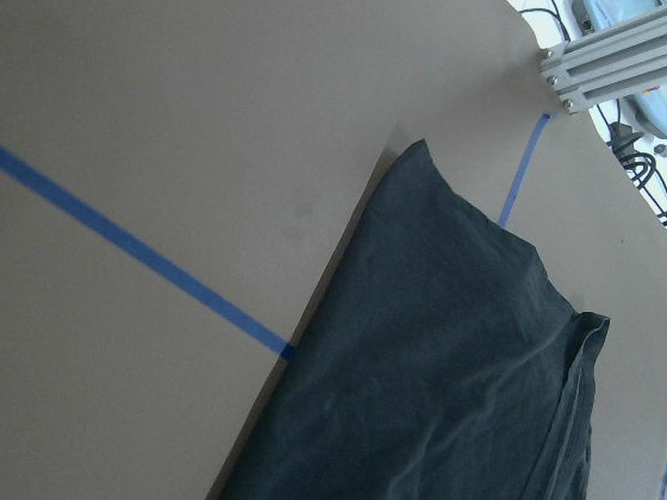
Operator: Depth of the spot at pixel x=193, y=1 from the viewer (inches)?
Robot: 13.1 in
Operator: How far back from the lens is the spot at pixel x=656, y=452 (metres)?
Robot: 0.626 m
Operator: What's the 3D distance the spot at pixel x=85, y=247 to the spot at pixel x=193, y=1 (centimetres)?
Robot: 16.3 cm
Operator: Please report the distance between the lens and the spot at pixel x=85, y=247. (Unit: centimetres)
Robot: 28.1 cm
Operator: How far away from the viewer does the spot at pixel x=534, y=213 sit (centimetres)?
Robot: 52.4 cm
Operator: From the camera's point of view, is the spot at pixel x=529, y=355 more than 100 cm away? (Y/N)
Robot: N
